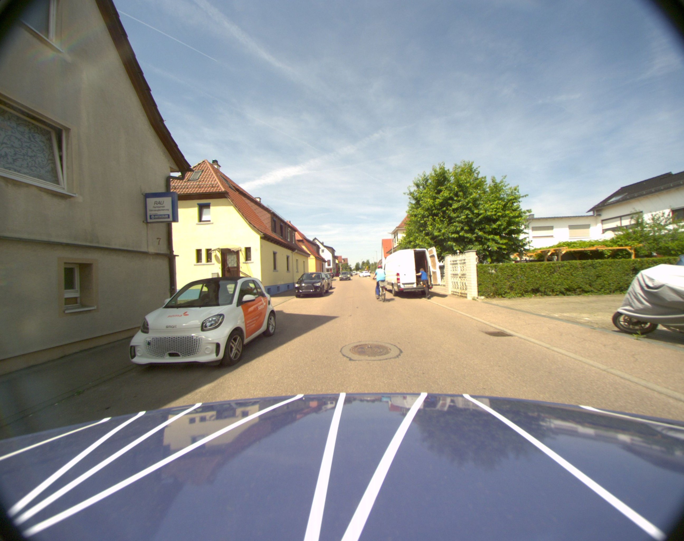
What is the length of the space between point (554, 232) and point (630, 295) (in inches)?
1187

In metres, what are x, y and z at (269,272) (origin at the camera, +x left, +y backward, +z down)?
(4.88, -15.94, -0.04)

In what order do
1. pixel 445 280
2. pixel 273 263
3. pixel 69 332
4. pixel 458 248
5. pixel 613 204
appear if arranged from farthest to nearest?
pixel 613 204
pixel 273 263
pixel 445 280
pixel 458 248
pixel 69 332

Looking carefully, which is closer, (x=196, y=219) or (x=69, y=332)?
(x=69, y=332)

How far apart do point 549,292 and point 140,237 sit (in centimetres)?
1545

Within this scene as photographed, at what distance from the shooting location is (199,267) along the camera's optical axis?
47.9 ft

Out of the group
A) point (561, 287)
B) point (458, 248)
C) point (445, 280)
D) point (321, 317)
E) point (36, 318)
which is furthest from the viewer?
point (445, 280)

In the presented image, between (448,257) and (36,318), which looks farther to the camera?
(448,257)

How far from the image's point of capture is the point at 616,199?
2543 centimetres

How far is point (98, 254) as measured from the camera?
510cm

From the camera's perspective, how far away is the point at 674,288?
4.17 m

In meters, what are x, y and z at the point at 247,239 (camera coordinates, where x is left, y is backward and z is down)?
(5.80, -14.49, -2.03)

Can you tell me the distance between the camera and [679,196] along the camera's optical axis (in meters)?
20.4

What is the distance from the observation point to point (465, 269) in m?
11.7

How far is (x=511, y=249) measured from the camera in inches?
562

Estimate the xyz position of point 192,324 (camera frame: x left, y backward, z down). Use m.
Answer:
(2.48, -3.95, 0.84)

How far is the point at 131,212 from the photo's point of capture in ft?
19.8

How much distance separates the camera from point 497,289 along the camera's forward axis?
1087 centimetres

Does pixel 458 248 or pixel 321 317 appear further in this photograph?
pixel 458 248

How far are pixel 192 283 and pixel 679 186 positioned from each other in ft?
126

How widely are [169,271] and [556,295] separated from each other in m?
15.3

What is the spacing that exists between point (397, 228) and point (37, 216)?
31.9 m

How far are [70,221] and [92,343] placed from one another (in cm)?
248
